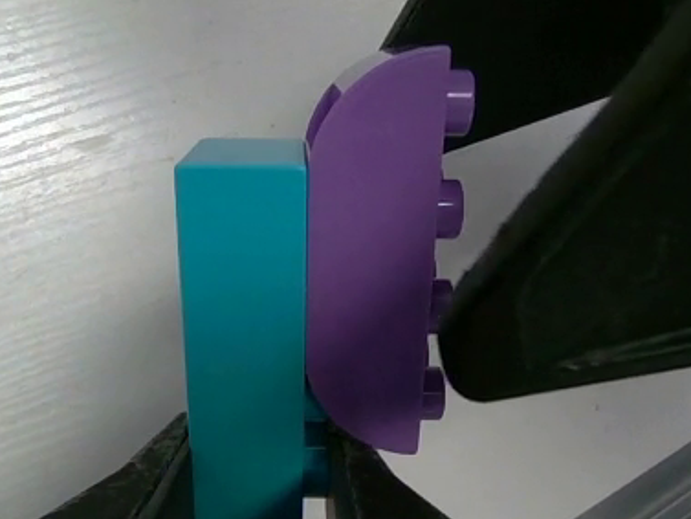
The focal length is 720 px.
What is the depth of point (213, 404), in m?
0.118
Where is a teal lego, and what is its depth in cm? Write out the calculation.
Location: (242, 189)
Endpoints: (184, 335), (305, 335)
Size in the image = 305 - 184 = 121 px
Actual size ~ 1.9 cm
Depth = focal length * actual size / size in the image = 720 * 1.9 / 121 = 11.3 cm
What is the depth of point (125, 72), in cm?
22.9
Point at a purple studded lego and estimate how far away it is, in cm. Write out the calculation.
Location: (385, 202)
Endpoints: (361, 439), (396, 54)
Size in the image = sqrt((396 - 361)**2 + (439 - 54)**2) = 387 px
Actual size ~ 6.0 cm
Depth = focal length * actual size / size in the image = 720 * 6.0 / 387 = 11.2 cm
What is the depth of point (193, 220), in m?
0.105
